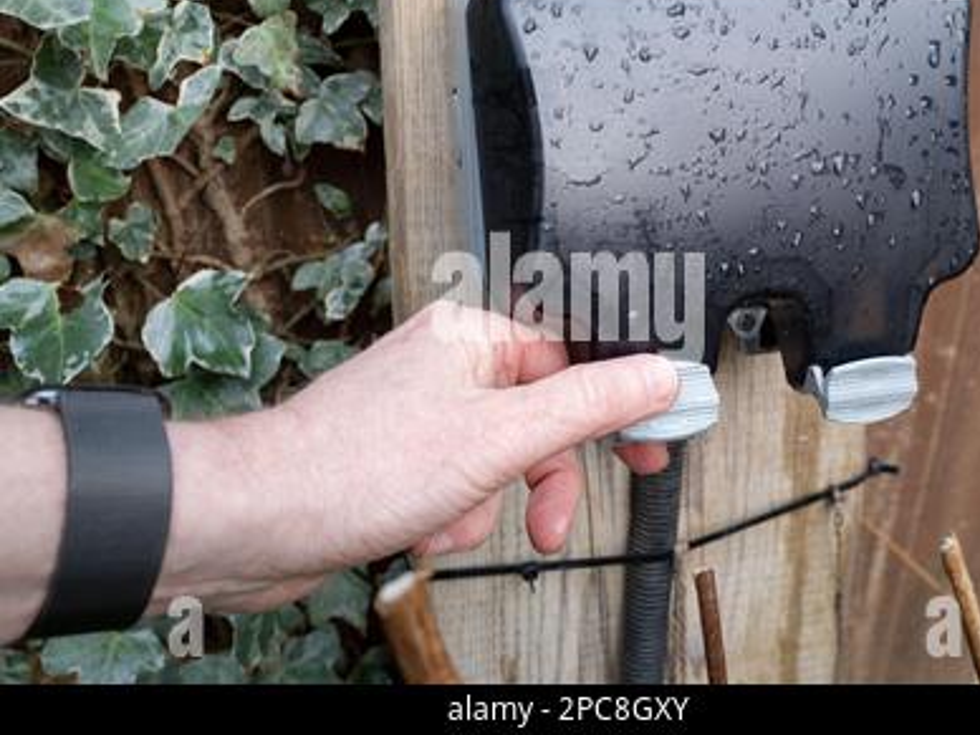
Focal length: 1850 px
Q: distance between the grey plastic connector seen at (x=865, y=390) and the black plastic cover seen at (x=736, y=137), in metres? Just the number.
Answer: 0.100
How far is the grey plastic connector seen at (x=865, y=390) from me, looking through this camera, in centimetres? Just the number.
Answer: 63.3
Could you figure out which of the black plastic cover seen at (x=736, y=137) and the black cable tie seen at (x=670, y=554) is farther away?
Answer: black cable tie
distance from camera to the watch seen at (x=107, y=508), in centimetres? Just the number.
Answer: 53.7
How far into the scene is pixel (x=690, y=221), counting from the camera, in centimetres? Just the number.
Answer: 60.2
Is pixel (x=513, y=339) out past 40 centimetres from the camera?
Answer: Yes
